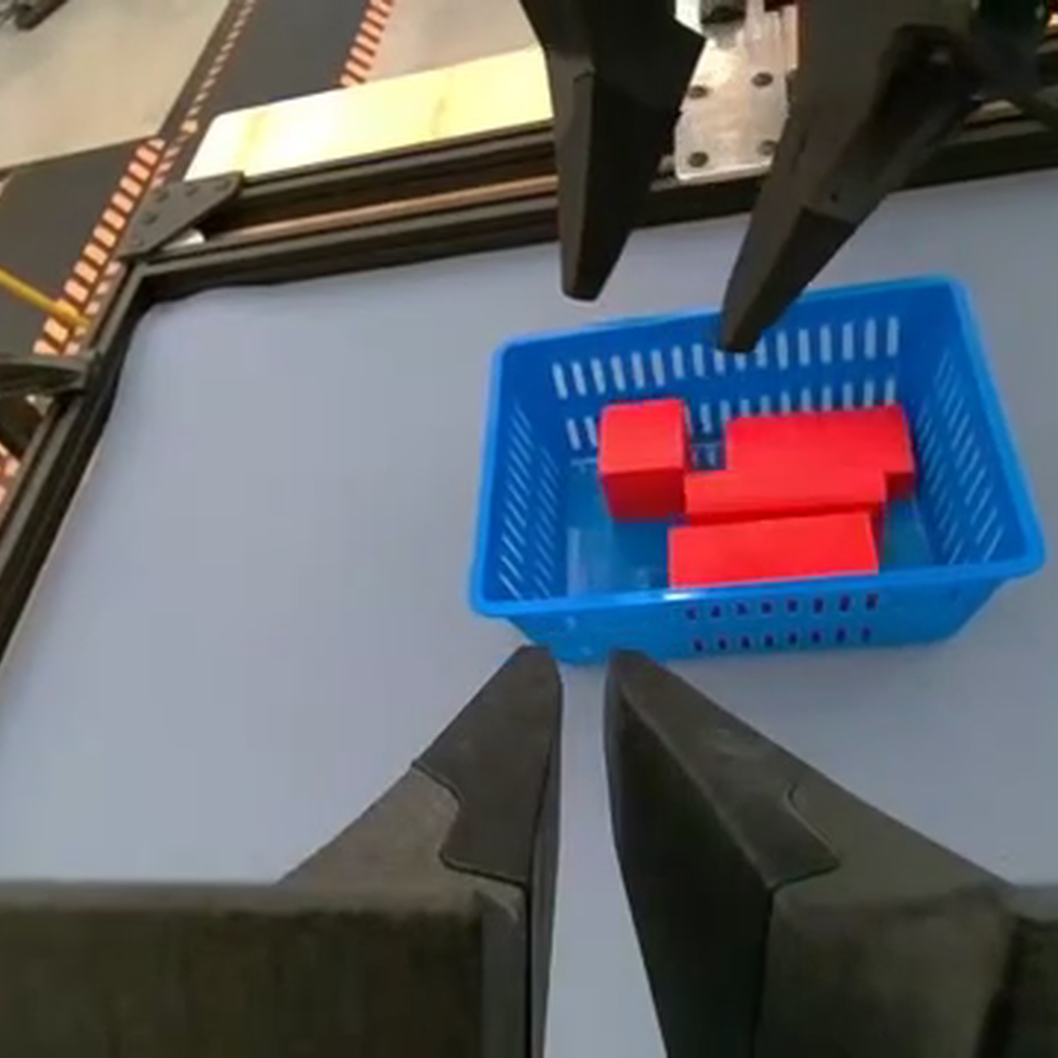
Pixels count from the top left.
Q1. In the real world, how wide is the red block at x=645, y=427 in centimeters? Return JSON.
A1. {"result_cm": 2.9}

Q2. Report the longest visible dimension of the red block at x=645, y=427. In centimeters, please. Return JSON.
A2. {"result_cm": 4.0}

Q3. Camera distance of the red block at x=645, y=427 in centimeters? Return JSON.
A3. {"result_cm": 32.9}

